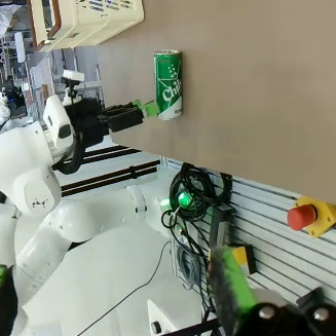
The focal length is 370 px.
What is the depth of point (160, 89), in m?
0.720
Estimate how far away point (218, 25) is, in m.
0.565
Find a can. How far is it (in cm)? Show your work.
Location: (168, 83)
Edge pixels: (168, 50), (168, 119)
Apparent size = 119 - 50 = 69 px
Real size ≈ 13.9 cm
Distance from the camera = focal length * real size / apparent size = 370 * 13.9 / 69 = 74.5 cm
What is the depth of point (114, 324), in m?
2.093
